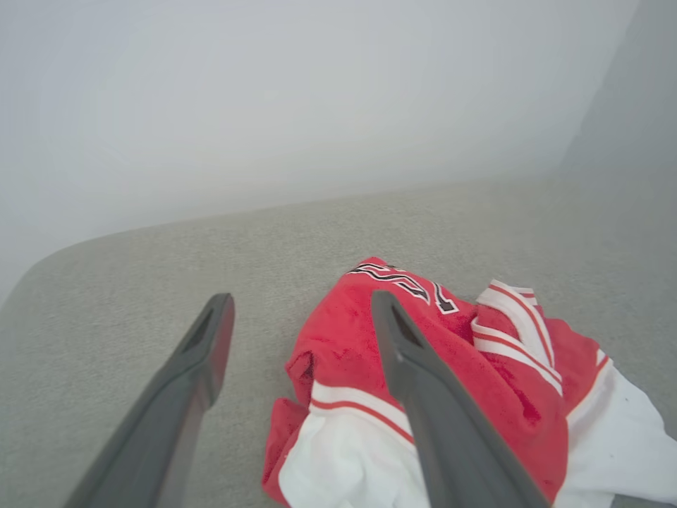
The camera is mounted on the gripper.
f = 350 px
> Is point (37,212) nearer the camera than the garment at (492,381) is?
No.
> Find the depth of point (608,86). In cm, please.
77 centimetres.
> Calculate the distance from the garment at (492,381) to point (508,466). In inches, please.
6 inches.
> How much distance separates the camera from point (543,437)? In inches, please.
7 inches.
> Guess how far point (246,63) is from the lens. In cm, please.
49 centimetres.
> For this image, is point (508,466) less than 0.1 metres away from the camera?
Yes.
